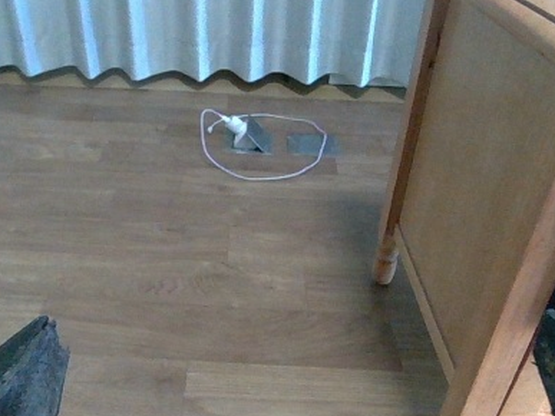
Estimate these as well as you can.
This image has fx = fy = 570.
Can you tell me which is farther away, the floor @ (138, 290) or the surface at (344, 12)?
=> The surface at (344, 12)
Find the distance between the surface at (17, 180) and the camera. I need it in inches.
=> 47.5 inches
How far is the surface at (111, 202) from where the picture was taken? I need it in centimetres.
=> 115.1 centimetres
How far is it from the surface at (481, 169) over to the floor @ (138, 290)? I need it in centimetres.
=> 58.5 centimetres
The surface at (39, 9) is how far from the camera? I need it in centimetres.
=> 157.1 centimetres
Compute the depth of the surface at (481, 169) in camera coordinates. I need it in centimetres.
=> 57.6 centimetres
